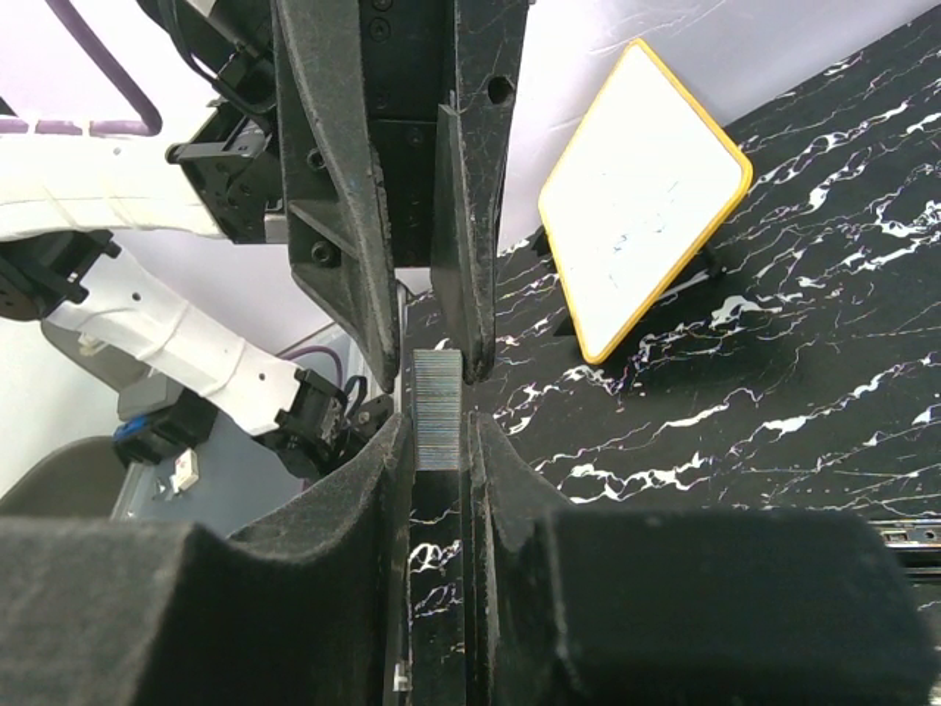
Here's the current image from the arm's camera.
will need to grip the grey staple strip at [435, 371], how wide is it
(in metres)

0.012 meters

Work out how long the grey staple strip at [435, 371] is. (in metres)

0.030 meters

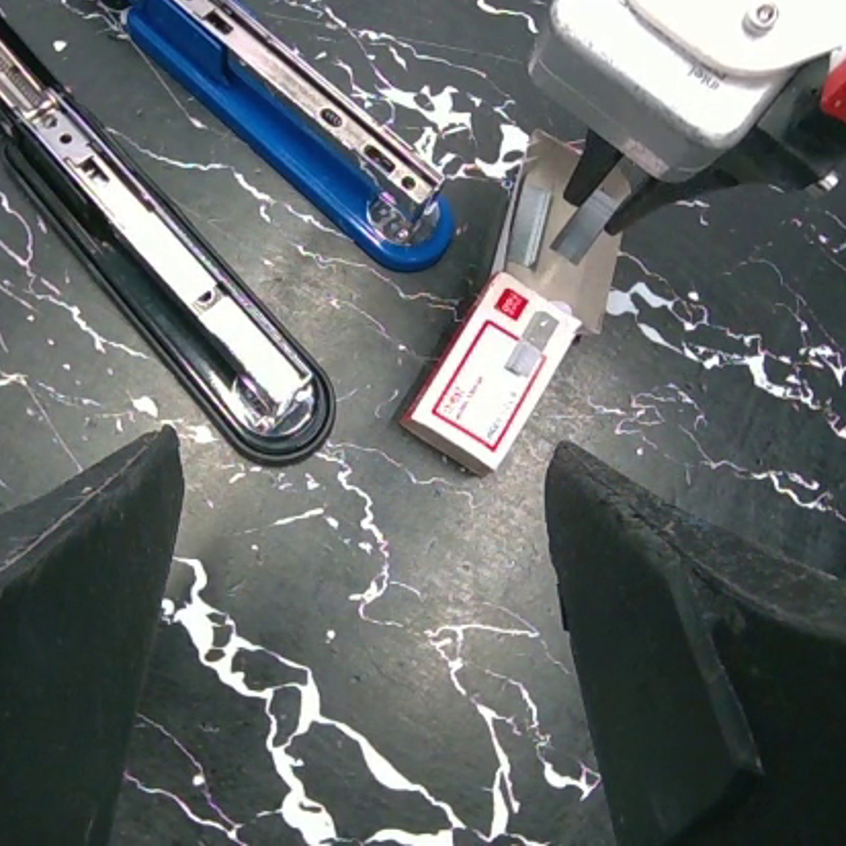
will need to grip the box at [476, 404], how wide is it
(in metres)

0.038 meters

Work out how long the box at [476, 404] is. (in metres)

0.069 meters

